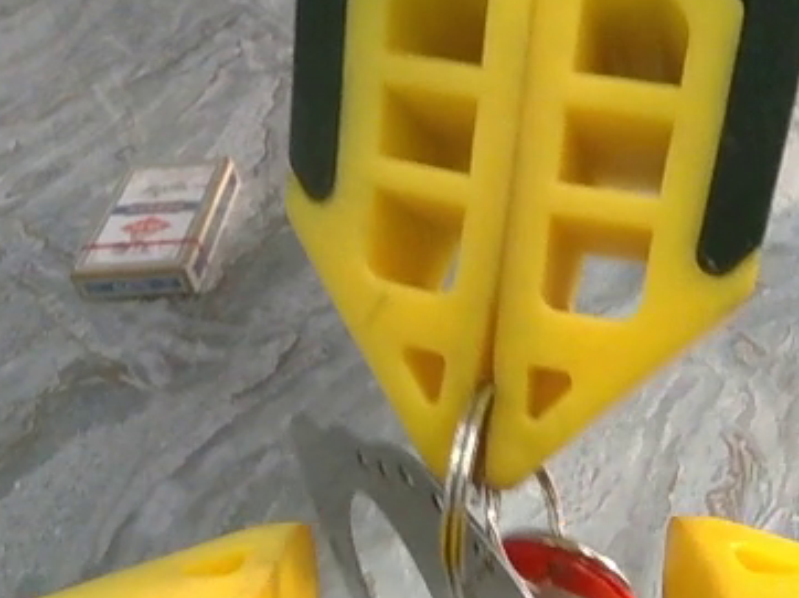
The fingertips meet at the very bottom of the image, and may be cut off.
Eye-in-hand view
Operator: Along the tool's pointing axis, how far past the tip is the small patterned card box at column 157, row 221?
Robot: 32.0 cm
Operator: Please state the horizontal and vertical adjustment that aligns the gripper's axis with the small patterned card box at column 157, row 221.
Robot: 16.1 cm to the left, 10.3 cm down
